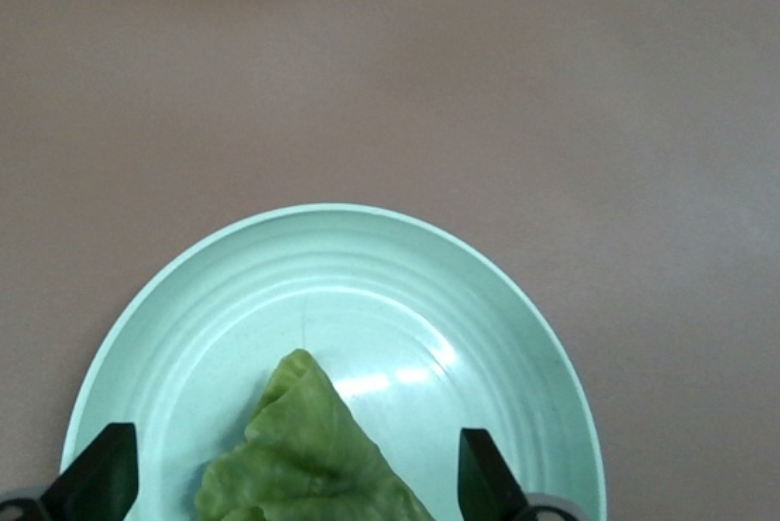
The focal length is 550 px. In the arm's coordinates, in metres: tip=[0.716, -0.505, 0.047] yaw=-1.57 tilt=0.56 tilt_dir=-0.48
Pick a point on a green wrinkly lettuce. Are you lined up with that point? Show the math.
Green wrinkly lettuce: pixel (305, 503)
Spot straight below the gripper: (285, 457)
Gap right in the image ≈ 0.007 m
Gap up in the image ≈ -0.014 m
Image right, in the arm's axes = (cos(yaw), sin(yaw)) = (cos(-1.57), sin(-1.57)) = (0.001, -1.000)
Image up, in the arm's axes = (-sin(yaw), cos(yaw)) = (1.000, 0.001)
Move = gap right × image right + gap up × image up = 0.007 × (0.001, -1.000) + (-0.014) × (1.000, 0.001) = (-0.014, -0.007) m
Goal = tip + move = (0.716, -0.505) + (-0.014, -0.007) = (0.702, -0.512) m
Length of the move = √((-0.014)² + (-0.007)²) = 0.016 m
Lined up (within 0.02 m)? 0.016 < 0.02, so yes
